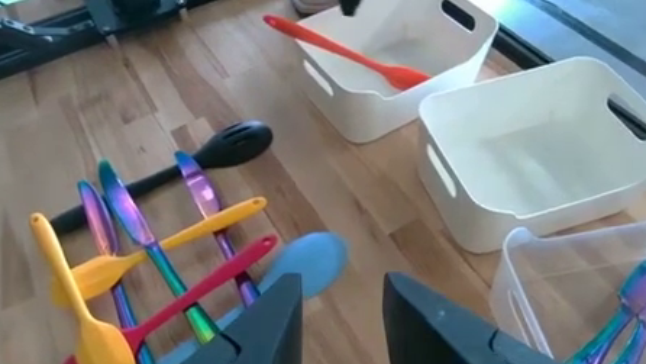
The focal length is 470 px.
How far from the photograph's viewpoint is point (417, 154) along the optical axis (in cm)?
47.2

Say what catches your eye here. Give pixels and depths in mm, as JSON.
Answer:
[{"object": "orange spatula", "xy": [342, 48], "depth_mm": 510}]

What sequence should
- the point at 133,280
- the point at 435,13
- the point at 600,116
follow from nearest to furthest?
1. the point at 133,280
2. the point at 600,116
3. the point at 435,13

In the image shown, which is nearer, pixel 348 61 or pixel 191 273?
pixel 191 273

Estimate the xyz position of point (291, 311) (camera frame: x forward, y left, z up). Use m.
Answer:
(0.081, 0.006, -0.023)

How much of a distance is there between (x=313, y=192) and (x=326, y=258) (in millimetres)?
82

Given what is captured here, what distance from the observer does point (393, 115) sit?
50.4cm

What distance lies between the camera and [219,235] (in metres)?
0.437

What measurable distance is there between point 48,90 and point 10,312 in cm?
31.3

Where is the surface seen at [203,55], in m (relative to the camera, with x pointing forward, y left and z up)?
(0.630, 0.161, 0.168)

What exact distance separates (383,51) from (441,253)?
293 millimetres

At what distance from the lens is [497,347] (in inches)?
2.70

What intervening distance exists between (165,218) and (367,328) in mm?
229

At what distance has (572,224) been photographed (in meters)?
0.426

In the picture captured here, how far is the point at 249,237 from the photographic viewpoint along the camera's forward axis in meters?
0.452

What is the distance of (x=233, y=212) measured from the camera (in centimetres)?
44.0

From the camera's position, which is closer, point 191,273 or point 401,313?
point 401,313

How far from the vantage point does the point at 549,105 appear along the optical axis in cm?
49.9
